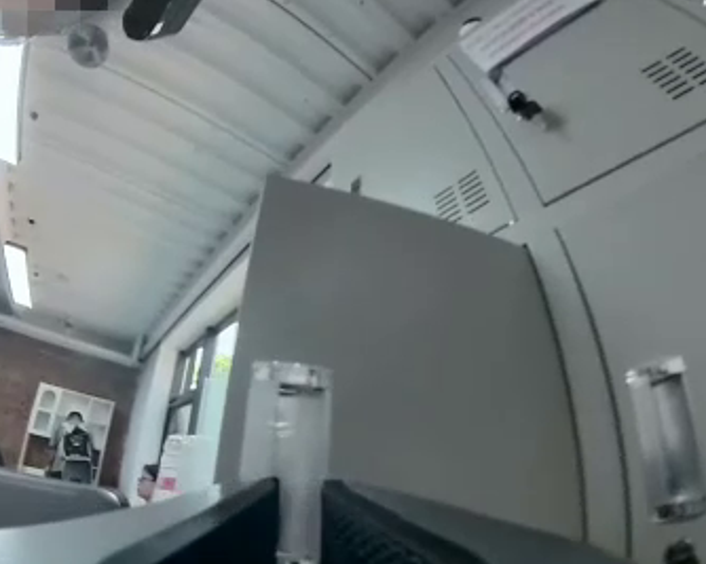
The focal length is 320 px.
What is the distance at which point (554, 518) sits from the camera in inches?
6.64

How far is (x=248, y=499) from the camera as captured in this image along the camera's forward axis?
0.252 feet

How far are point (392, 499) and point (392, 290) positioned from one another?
14.0 cm

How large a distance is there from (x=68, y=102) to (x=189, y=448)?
6.603ft

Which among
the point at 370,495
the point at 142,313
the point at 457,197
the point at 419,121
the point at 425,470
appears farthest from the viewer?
the point at 142,313

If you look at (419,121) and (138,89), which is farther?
(138,89)

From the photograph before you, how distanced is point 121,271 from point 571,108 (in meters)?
3.243

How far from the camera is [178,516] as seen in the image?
2.21 inches

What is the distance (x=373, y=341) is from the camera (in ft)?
0.607

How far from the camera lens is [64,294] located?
268.7 cm

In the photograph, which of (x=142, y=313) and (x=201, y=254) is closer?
(x=201, y=254)

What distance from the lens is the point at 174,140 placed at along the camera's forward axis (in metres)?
1.661

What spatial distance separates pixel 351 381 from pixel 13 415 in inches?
185.98

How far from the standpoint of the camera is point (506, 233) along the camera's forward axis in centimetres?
32.8

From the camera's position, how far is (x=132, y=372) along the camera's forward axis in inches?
133.68

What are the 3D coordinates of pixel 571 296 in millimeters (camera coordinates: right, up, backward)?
(189, -9, -255)

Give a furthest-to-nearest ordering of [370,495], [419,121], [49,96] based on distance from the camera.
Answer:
[49,96] > [419,121] > [370,495]

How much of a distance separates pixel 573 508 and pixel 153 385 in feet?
12.393

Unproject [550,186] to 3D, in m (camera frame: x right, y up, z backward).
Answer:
(0.204, 0.100, -0.308)

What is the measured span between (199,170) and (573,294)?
6.907 ft

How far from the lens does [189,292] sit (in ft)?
8.551

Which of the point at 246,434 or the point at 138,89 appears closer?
the point at 246,434

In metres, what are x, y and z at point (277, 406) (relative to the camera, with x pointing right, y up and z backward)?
(-0.036, -0.060, -0.144)
